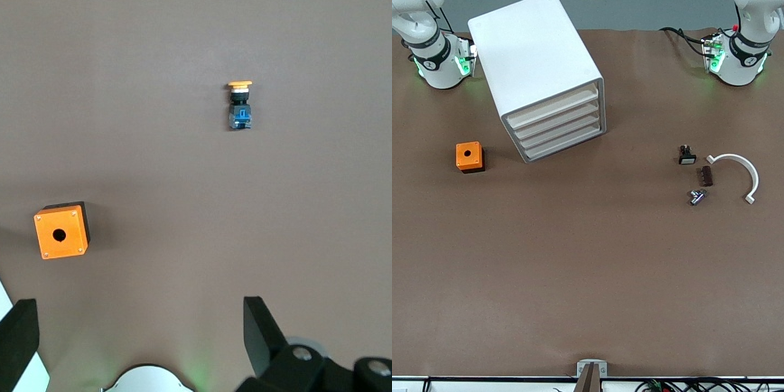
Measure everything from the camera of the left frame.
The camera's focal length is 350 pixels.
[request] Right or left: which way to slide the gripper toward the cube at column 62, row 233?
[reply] left
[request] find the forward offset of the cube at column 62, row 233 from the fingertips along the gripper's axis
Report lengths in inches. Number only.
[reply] 16.3
